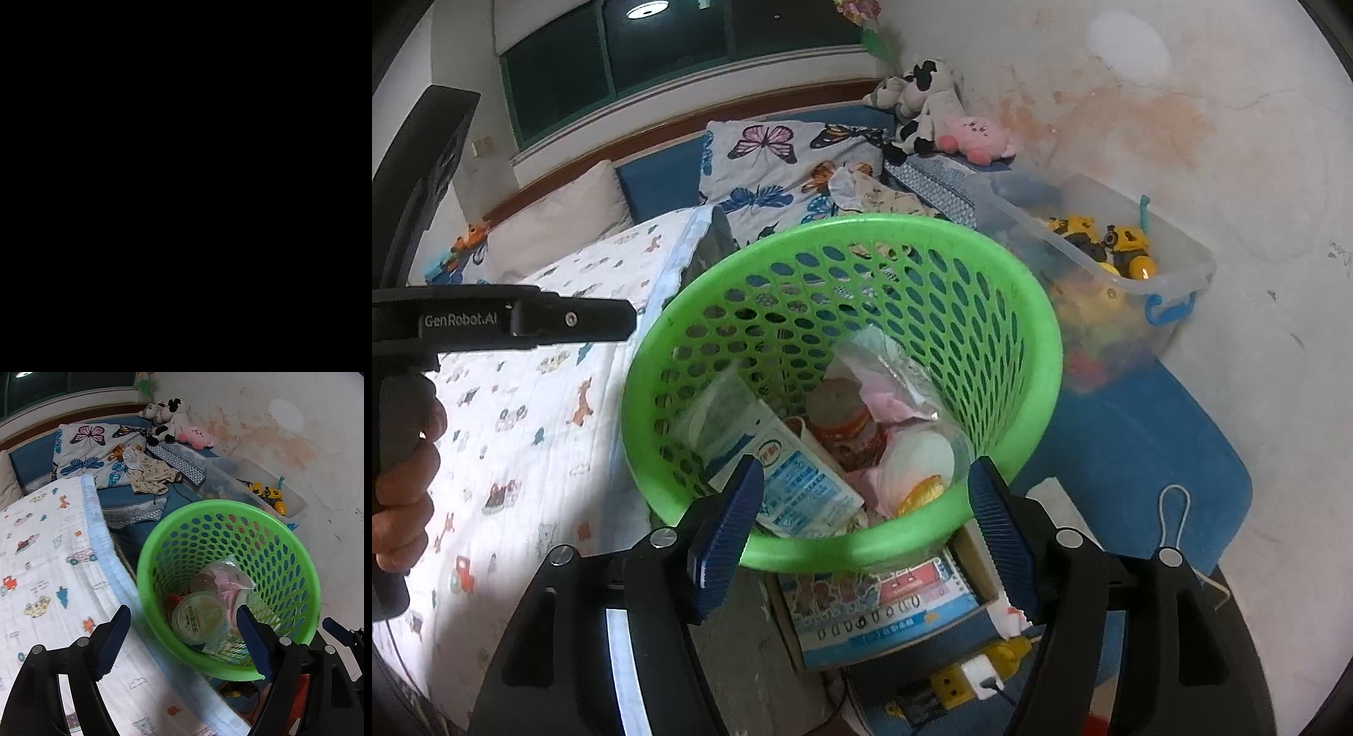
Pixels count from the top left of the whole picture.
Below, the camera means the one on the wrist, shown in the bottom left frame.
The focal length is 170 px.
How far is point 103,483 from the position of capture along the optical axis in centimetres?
80.5

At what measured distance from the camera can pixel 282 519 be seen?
18.95 inches

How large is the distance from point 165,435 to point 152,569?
1027mm

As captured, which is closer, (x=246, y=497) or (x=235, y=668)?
(x=235, y=668)

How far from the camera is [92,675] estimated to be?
0.052 meters

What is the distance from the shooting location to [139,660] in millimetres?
155

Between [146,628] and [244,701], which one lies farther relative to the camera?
[244,701]

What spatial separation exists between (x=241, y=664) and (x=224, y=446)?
40.83 inches

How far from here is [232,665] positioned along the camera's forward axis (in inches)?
5.98

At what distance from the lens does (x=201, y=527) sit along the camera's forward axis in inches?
11.68

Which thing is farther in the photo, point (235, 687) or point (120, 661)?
point (235, 687)

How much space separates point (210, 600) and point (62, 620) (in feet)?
0.613

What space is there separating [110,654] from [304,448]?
879mm

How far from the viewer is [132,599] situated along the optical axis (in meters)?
0.196

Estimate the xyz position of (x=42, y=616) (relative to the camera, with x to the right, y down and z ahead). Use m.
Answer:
(-0.179, 0.078, 0.156)

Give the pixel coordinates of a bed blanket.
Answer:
[29, 567]

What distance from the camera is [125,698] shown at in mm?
126

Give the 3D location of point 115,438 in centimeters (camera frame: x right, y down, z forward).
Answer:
(-39.0, -69.4, 80.2)

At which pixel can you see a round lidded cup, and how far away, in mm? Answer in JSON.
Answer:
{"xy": [199, 615], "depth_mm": 195}

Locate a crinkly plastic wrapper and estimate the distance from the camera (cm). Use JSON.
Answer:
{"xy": [232, 572], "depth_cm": 31.1}
